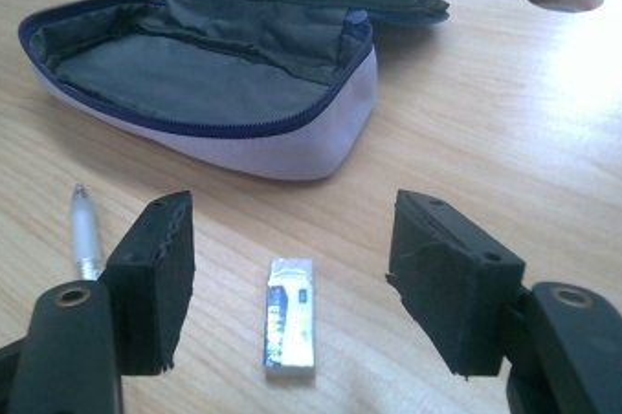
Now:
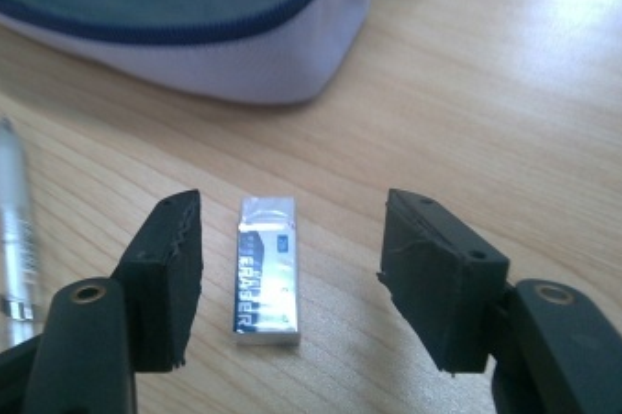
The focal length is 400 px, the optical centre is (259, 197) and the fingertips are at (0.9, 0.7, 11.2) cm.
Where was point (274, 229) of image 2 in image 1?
[296, 284]
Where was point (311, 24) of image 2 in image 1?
[327, 120]
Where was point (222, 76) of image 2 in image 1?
[257, 159]
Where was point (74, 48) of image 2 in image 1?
[135, 130]
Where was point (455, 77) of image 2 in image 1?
[449, 160]
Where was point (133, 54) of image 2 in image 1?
[185, 140]
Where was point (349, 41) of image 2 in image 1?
[359, 128]
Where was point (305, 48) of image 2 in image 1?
[323, 139]
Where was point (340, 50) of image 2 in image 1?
[351, 137]
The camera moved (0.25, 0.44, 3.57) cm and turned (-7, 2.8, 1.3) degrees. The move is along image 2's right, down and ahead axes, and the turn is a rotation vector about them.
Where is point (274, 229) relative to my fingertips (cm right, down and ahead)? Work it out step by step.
Same point in image 1: (296, 284)
Lens distortion: small
Corrected for the turn = (296, 284) rotated by (7, -2.8, -1.3) degrees = (277, 233)
Shift in y = 233 - 229 = 4 px, too small to triangulate
Depth ≈ 12.0 cm
Right of the camera = (x - centre x) × depth / focal length = (274 - 259) × 12.0 / 400 = 0.5 cm
Down from the camera = (y - centre y) × depth / focal length = (229 - 197) × 12.0 / 400 = 1.0 cm
From the fingertips = (right, down, depth) - fingertips = (0.5, 1.0, 12.0) - (0.9, 0.7, 11.2) = (-0.4, 0.3, 0.8) cm
Is that point where the fingertips would close? maybe
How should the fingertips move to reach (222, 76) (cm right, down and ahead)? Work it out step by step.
Same point in image 1: (257, 159)
Lens distortion: small
Corrected for the turn = (257, 159) rotated by (7, -2.8, -1.3) degrees = (236, 109)
Shift in y = 109 - 76 = 33 px
Pixels from centre = 109 - 197 = -88 px
Depth = (focal length × move down - pixels from centre × move ahead) / shift = (400 × 0.44 - (-88) × 3.57) / 33 = (176 - (-314.16)) / 33 = 490.16 / 33 = 14.9 cm
Right of the camera = (x - centre x) × depth / focal length = (222 - 259) × 14.9 / 400 = -1.4 cm
Down from the camera = (y - centre y) × depth / focal length = (76 - 197) × 14.9 / 400 = -4.5 cm
From the fingertips = (right, down, depth) - fingertips = (-1.4, -4.5, 14.9) - (0.9, 0.7, 11.2) = (-2.3, -5.2, 3.7) cm
Is that point where the fingertips would close? no
